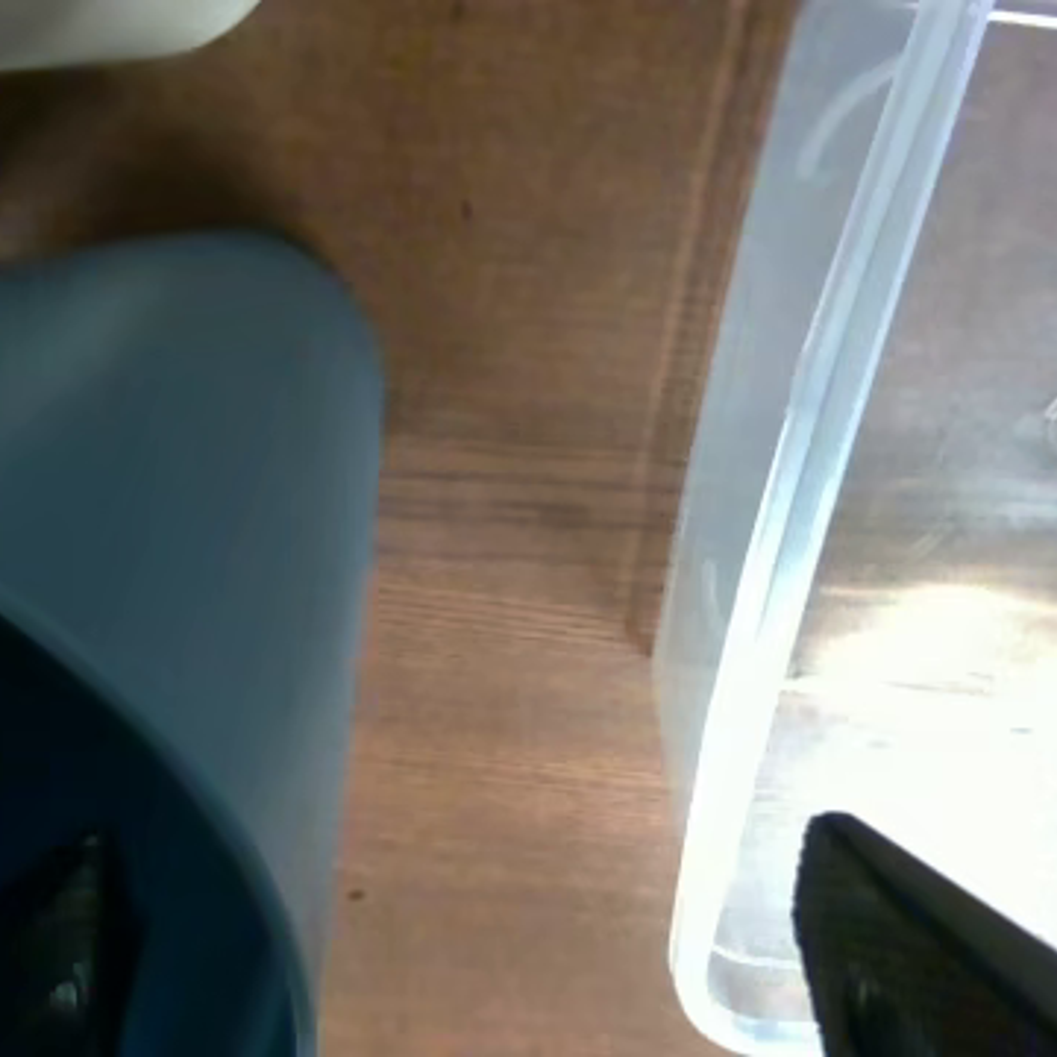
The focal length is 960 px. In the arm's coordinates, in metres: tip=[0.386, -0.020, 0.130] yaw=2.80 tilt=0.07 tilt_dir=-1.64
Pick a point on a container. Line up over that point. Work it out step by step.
Container: pixel (1037, 618)
Spot straight below the gripper: (483, 451)
Gap right in the image ≈ 0.141 m
Gap up in the image ≈ -0.042 m
Image right, in the arm's axes = (cos(yaw), sin(yaw)) = (cos(2.80), sin(2.80)) = (-0.942, 0.335)
Image up, in the arm's axes = (-sin(yaw), cos(yaw)) = (-0.335, -0.942)
Move = gap right × image right + gap up × image up = 0.141 × (-0.942, 0.335) + (-0.042) × (-0.335, -0.942) = (-0.119, 0.087) m
Goal = tip + move = (0.386, -0.020) + (-0.119, 0.087) = (0.267, 0.067) m
Distance to move = √((-0.119)² + 0.087²) = 0.147 m
Already lined up (within 0.02 m)? 0.147 ≥ 0.02, so no
